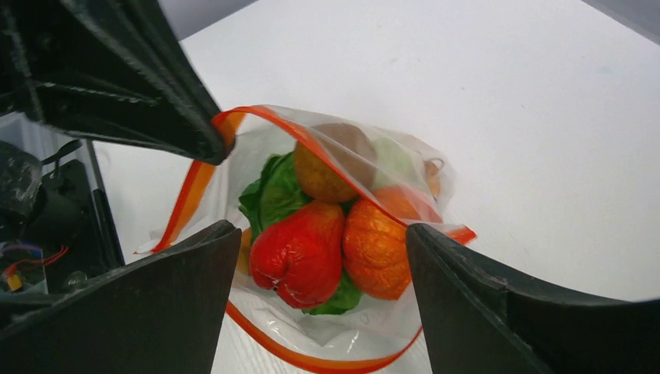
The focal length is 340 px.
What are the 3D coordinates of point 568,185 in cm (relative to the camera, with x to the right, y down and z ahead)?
(26.0, 0.0, 35.8)

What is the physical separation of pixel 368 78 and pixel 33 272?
0.493m

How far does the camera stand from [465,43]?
467mm

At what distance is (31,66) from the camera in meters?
0.136

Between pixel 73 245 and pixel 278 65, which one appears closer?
pixel 73 245

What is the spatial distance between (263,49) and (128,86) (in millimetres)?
415

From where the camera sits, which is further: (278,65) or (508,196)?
(278,65)

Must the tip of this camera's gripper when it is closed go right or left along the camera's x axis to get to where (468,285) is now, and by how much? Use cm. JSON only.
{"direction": "right", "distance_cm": 3.8}

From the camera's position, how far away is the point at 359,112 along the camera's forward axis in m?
0.443

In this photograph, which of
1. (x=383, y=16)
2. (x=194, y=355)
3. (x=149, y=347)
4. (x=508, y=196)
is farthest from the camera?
(x=383, y=16)

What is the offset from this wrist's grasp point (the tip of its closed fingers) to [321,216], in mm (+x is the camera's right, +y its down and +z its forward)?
(-2, 2, 70)

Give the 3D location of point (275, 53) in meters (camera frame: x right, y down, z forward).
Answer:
(-0.079, -0.204, 0.517)

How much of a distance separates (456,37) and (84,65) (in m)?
0.465

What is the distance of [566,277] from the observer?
1.051 ft

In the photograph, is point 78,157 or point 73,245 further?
point 78,157

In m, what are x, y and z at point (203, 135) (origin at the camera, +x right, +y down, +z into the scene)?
(-0.057, -0.023, 0.155)

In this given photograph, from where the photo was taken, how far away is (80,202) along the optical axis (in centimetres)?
43.5

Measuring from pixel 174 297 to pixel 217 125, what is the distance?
0.095m

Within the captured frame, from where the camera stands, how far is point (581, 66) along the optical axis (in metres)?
0.421

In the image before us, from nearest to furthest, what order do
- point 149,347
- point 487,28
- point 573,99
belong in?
point 149,347
point 573,99
point 487,28

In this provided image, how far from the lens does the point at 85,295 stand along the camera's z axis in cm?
6.3

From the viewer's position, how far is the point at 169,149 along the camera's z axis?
162mm

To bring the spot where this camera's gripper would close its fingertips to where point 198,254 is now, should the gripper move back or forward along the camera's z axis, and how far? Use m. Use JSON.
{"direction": "back", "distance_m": 0.047}

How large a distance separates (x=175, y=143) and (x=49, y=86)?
5.5cm

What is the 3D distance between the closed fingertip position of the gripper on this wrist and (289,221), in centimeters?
6.8

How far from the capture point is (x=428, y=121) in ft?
1.381

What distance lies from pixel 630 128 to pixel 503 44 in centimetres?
18.3
